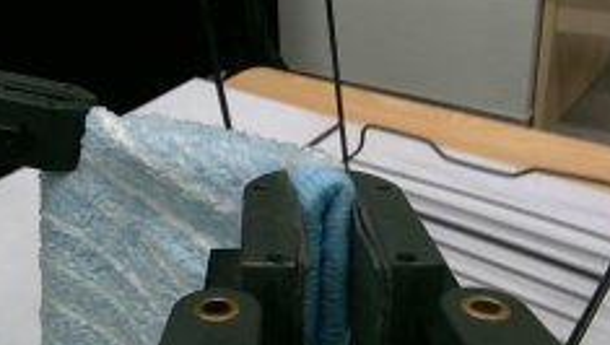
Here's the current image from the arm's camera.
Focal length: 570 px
[INFO] point (133, 180) range from camera: 16.6 cm
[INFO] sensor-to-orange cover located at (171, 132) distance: orange cover not found
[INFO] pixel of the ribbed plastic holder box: can't see any ribbed plastic holder box
[INFO] pixel of the towel: (136, 247)
[INFO] rack (x, y): (512, 221)
[INFO] point (250, 110) depth: 60.7 cm
